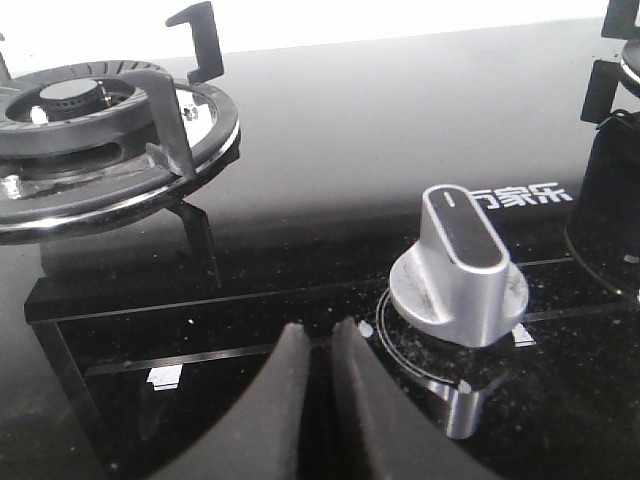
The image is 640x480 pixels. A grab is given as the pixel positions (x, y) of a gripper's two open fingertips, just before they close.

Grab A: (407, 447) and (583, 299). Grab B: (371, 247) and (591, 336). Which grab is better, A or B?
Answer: B

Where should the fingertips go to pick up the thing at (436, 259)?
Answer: [[355, 287], [565, 313]]

